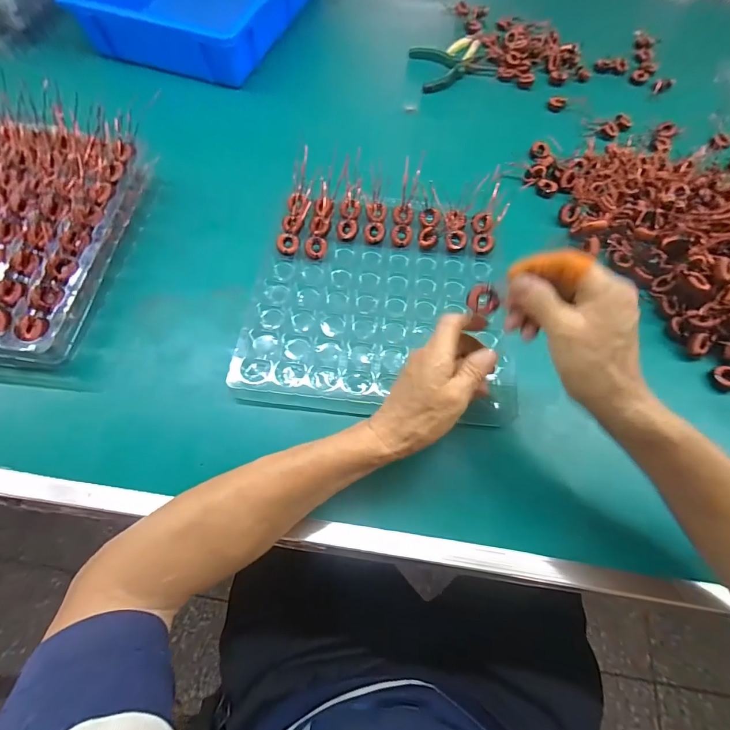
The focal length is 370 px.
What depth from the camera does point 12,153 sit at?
413 mm

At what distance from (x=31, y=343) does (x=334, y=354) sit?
0.279 metres

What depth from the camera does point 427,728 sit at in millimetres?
292

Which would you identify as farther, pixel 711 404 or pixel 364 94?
pixel 364 94

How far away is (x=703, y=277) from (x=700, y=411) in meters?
0.146

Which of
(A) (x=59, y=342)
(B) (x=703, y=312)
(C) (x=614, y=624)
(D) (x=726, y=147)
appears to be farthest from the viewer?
(C) (x=614, y=624)

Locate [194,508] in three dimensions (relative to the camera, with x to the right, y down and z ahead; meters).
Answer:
(-0.121, 0.102, 0.260)

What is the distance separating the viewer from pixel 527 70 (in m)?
0.632

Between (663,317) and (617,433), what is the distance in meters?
0.246

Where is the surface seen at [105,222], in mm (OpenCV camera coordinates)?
(-282, -154, 398)

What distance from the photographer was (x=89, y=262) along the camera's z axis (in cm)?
38.0

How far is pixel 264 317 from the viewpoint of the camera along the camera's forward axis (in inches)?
15.98

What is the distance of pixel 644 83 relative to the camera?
0.648 metres

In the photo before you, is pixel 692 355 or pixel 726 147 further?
pixel 726 147

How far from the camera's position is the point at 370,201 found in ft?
1.525

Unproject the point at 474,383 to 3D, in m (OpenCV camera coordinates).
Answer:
(0.088, 0.015, 0.295)

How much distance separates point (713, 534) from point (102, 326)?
58.4 cm

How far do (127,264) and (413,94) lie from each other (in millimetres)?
533

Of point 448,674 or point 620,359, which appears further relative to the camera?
point 448,674

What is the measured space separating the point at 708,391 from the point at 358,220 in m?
0.439

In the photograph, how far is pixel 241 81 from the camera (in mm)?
593

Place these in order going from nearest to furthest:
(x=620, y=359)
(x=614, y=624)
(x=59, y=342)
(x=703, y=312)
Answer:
(x=620, y=359) → (x=59, y=342) → (x=703, y=312) → (x=614, y=624)

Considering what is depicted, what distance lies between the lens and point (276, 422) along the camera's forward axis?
362mm
